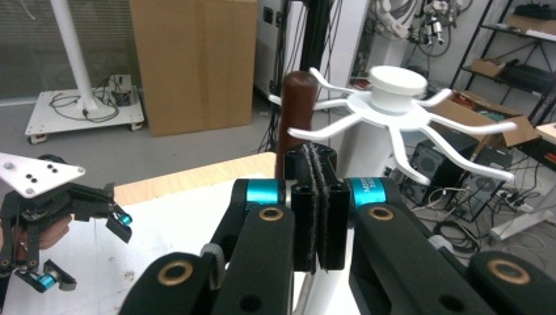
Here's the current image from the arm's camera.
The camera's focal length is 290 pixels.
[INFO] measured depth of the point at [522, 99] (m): 2.49
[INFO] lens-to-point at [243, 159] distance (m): 0.82
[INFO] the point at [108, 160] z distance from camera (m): 1.70
